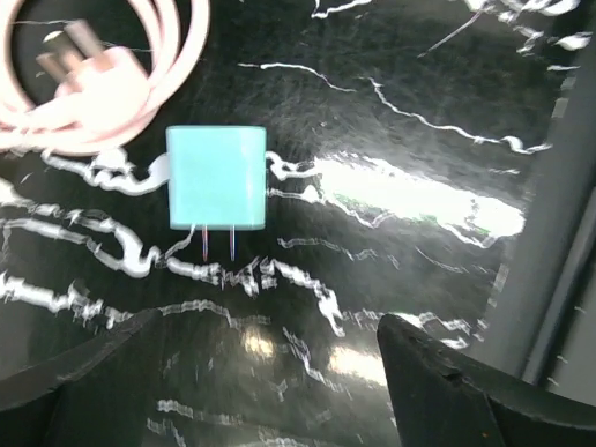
Tell me the sideways offset of the teal plug adapter relative to the end effector. Answer in a sentence.
To be in line with the teal plug adapter, the fingertips should slide 0.024 m left.
What is the forward (approach-axis) distance from the jaw tips to the teal plug adapter? Answer in a sentence.
The forward offset of the teal plug adapter from the gripper's fingertips along the approach axis is 0.070 m.
